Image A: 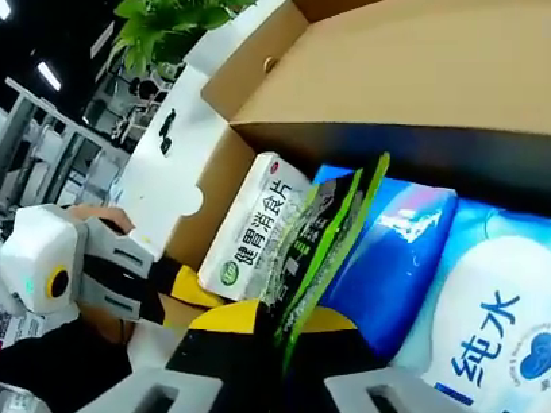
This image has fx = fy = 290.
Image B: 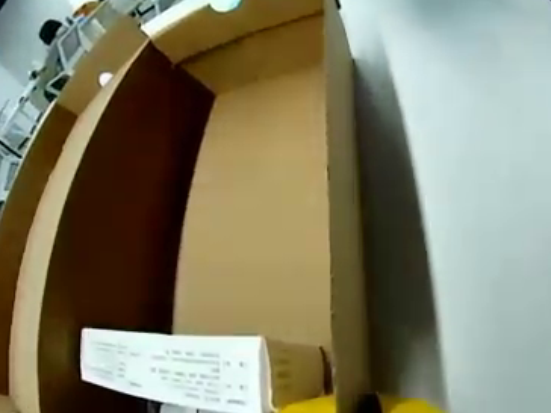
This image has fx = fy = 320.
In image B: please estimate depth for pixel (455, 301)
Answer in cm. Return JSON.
{"estimate_cm": 13.4}
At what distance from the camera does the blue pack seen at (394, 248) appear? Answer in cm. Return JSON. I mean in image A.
{"estimate_cm": 11.7}
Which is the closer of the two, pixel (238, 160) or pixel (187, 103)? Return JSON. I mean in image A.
{"estimate": "pixel (238, 160)"}
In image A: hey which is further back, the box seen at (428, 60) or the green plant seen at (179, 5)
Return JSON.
{"estimate": "green plant"}
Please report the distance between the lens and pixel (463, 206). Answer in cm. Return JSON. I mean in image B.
{"estimate_cm": 15.3}
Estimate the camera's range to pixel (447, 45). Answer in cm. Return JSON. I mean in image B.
{"estimate_cm": 21.7}
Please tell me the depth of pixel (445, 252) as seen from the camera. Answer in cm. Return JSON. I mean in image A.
{"estimate_cm": 10.4}
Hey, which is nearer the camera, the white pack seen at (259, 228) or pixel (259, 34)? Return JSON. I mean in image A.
{"estimate": "white pack seen at (259, 228)"}
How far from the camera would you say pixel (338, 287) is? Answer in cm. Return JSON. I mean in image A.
{"estimate_cm": 13.1}
